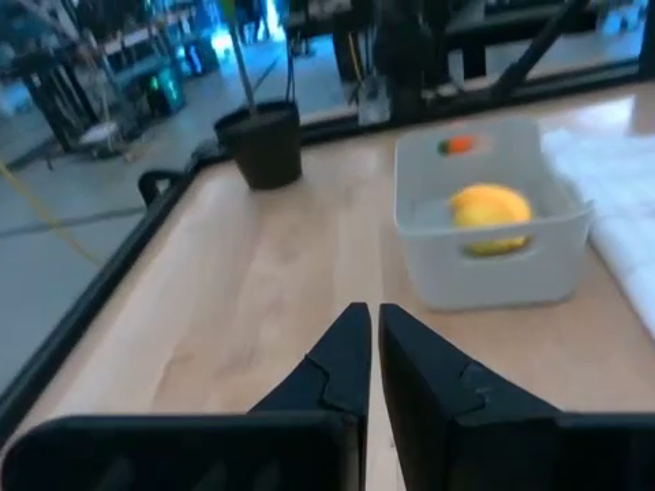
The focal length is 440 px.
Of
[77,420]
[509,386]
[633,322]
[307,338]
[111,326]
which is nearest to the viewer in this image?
[77,420]

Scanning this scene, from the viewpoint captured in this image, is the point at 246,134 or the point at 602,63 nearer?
the point at 246,134

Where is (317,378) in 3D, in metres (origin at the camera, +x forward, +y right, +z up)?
(0.067, -0.001, -0.020)

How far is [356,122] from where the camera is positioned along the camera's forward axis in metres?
0.729

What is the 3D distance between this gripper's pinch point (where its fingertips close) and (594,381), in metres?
0.236

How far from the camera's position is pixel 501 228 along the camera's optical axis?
295 millimetres

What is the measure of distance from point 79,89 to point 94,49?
0.372 metres

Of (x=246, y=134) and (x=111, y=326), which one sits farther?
(x=246, y=134)

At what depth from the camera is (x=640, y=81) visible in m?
0.641

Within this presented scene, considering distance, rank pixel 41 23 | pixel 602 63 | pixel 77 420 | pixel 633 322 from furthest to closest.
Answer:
1. pixel 41 23
2. pixel 602 63
3. pixel 633 322
4. pixel 77 420

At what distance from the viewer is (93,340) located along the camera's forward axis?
431 mm

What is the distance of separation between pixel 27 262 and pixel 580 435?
2982 mm

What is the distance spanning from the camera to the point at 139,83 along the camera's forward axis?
4.390 meters

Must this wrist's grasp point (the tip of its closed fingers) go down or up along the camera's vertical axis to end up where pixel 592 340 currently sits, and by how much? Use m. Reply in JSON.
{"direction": "down", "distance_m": 0.045}

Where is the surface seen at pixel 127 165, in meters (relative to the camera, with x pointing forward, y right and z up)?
(3.549, -1.590, 0.635)

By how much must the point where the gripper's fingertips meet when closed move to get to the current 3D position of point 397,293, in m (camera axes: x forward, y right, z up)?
(0.276, 0.049, -0.022)

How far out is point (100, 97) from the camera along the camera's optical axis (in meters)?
3.855

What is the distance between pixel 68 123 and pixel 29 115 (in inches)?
77.88

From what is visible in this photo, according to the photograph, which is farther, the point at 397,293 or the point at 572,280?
the point at 397,293

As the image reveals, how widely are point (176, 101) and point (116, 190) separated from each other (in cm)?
180.8

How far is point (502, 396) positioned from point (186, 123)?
439.3cm

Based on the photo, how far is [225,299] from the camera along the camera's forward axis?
437 mm

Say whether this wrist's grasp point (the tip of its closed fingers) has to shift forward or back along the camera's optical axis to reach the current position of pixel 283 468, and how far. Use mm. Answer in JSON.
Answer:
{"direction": "back", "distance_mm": 73}

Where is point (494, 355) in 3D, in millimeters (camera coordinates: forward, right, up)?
(307, 118, -77)

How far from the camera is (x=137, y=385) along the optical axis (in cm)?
36.6

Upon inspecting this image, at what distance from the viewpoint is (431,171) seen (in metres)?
0.465

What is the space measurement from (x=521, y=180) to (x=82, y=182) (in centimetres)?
367.8
